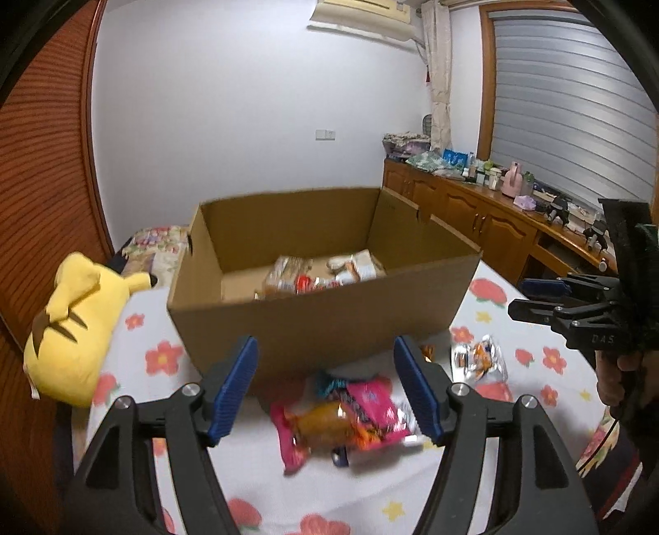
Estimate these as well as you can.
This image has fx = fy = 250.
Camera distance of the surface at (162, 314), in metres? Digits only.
0.30
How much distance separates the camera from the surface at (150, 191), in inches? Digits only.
60
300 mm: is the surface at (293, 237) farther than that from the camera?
Yes.
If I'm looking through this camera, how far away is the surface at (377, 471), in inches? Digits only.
7
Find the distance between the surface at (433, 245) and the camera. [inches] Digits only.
12
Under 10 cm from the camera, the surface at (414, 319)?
No.
